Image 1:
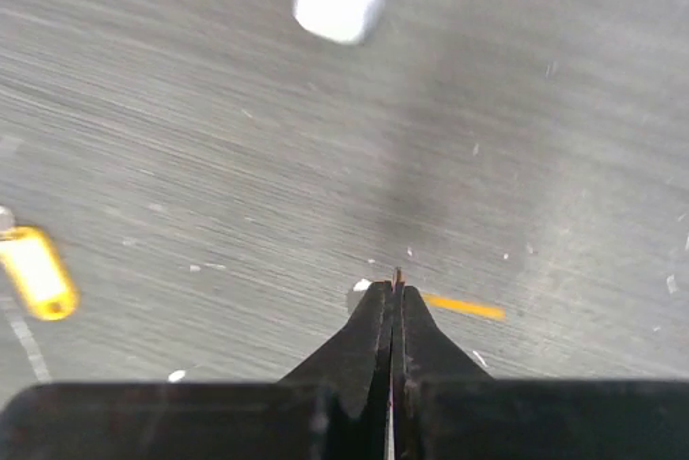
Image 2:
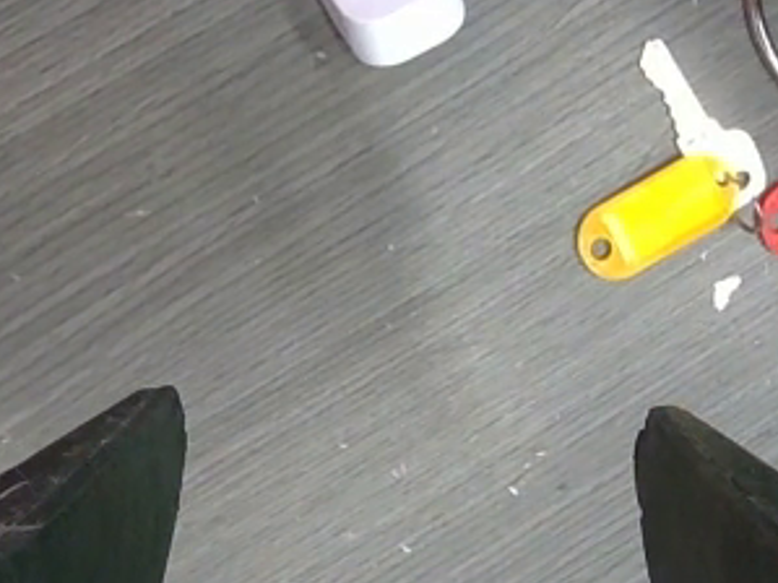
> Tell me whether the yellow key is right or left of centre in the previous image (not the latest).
left
